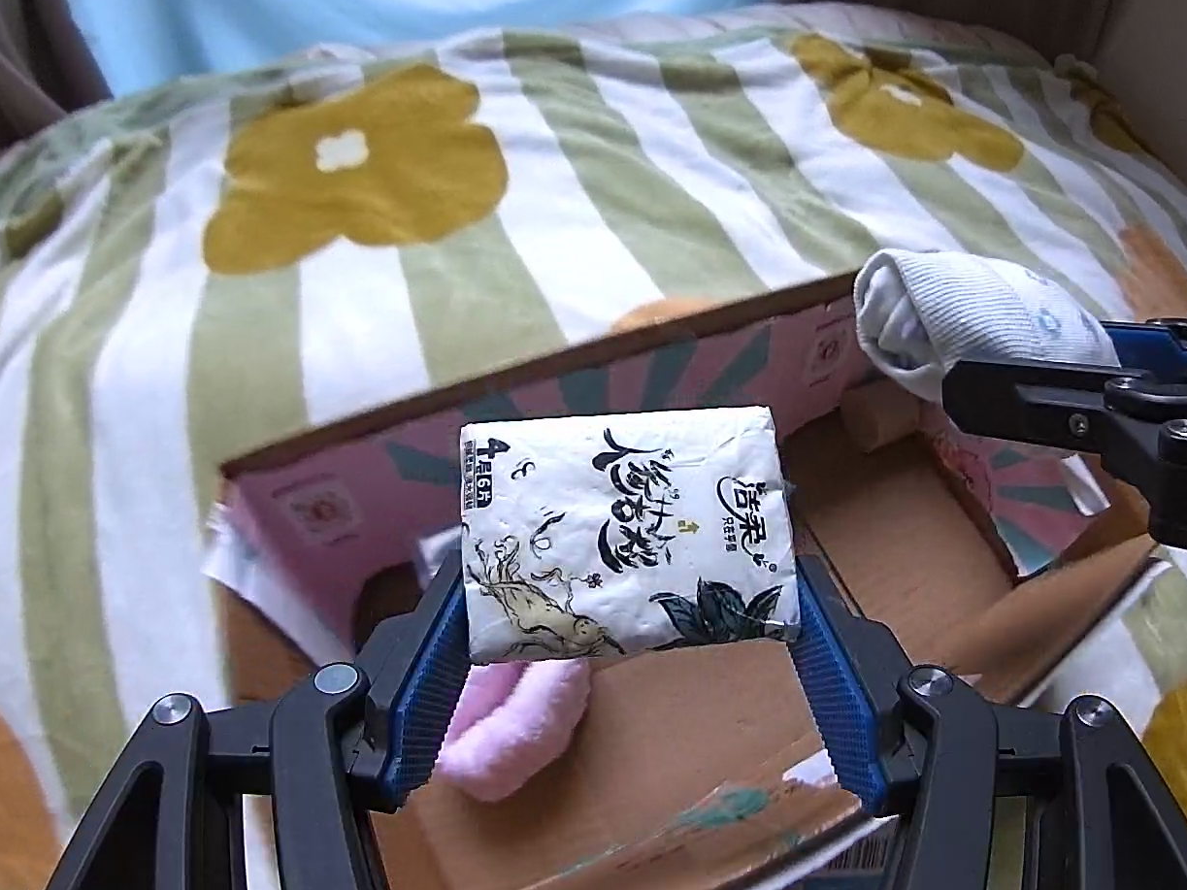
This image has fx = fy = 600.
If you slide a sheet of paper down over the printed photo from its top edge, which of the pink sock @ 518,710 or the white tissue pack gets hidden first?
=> the white tissue pack
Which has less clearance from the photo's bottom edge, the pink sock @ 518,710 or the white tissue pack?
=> the pink sock
